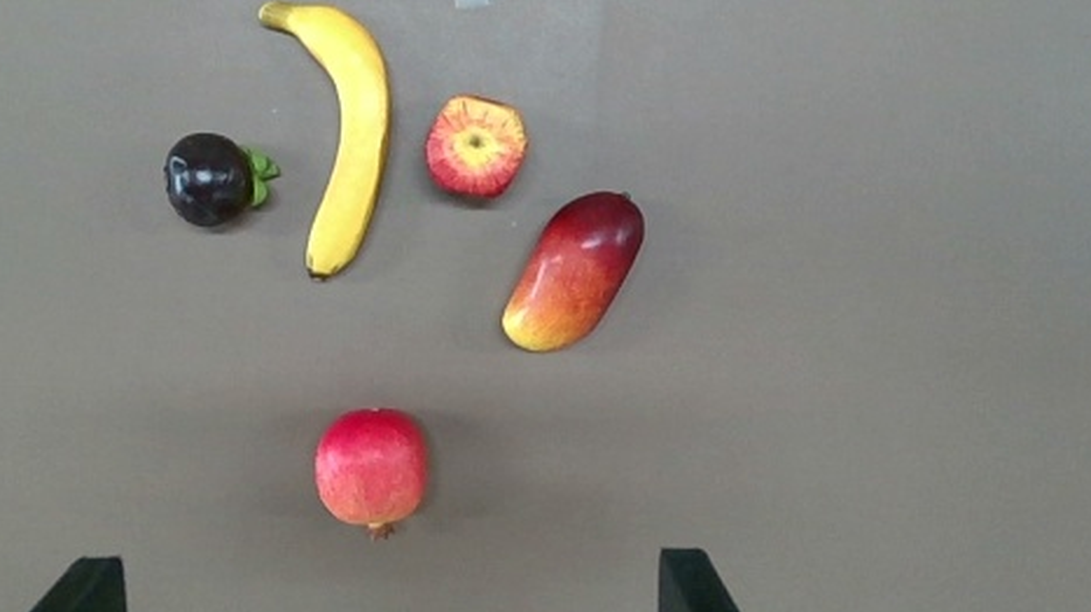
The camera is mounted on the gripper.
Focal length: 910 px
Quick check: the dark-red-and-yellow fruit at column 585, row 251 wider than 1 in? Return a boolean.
True
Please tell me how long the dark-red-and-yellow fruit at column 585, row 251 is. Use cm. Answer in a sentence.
Judging from the image, the dark-red-and-yellow fruit at column 585, row 251 is about 11.8 cm long.
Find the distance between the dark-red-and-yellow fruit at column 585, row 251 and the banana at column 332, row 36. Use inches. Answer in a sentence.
As the crow flies, the dark-red-and-yellow fruit at column 585, row 251 to the banana at column 332, row 36 is 8.6 in.
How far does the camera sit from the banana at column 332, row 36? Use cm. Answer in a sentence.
In camera coordinates, the banana at column 332, row 36 has a depth of 60.3 cm.
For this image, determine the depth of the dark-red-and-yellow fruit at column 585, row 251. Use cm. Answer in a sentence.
The camera is separated from the dark-red-and-yellow fruit at column 585, row 251 by 58.6 cm.
